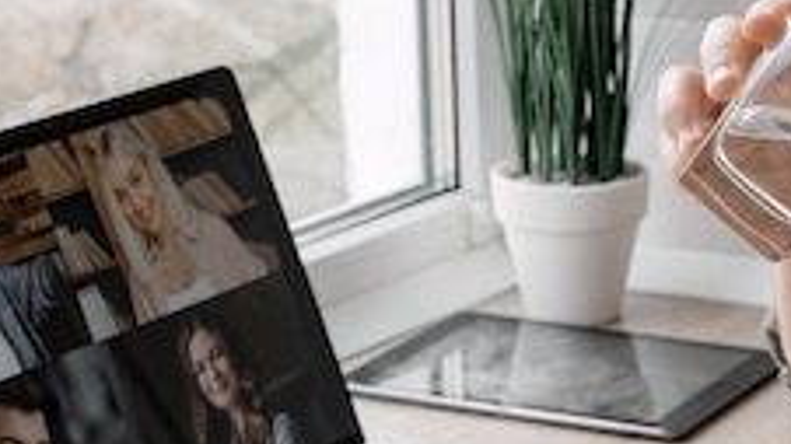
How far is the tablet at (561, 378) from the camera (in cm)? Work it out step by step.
Edge pixels: (378, 349), (744, 399)
Real size ≈ 26.7 cm
Size in pixels = √((744 − 378)² + (399 − 349)²) = 369 px
Focal length ≈ 2780 px
Depth = focal length × real size ÷ size in pixels = 2780 × 26.7 ÷ 369 = 201.2 cm
